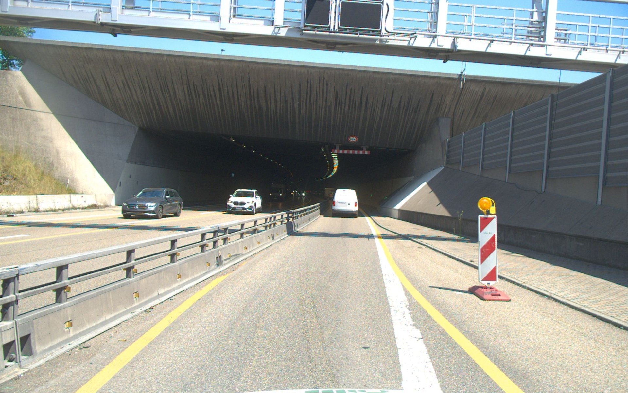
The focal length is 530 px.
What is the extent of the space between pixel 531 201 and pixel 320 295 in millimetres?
14125

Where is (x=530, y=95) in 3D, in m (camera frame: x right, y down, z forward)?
(14.10, -6.22, 35.30)

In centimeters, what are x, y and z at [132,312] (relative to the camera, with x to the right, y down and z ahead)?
(-229, 139, 649)

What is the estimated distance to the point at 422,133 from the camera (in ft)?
128

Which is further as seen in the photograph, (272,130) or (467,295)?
(272,130)

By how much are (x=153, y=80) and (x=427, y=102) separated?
1896 centimetres

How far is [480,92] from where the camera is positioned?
3545 cm

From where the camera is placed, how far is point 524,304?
27.0ft

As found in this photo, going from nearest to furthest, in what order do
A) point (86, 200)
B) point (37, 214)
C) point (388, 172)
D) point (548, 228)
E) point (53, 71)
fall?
point (548, 228), point (37, 214), point (86, 200), point (53, 71), point (388, 172)

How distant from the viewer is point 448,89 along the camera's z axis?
35.4 meters

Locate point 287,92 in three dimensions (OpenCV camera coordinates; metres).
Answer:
(-2.20, -6.64, 36.58)

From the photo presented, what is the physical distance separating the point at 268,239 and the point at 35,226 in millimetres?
10930

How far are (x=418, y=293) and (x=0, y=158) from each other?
3005cm

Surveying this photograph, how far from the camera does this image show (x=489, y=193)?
24.4 meters

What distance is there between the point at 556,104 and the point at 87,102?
104ft

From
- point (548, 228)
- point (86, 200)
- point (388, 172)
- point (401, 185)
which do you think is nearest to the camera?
point (548, 228)

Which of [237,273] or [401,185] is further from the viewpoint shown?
[401,185]

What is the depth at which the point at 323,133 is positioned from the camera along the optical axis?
39.7 metres

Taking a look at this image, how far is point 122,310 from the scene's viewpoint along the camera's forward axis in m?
6.23

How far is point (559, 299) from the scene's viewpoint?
8.45m

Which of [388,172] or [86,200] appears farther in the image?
[388,172]

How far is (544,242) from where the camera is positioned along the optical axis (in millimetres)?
17020

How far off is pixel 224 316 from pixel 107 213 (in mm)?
27063
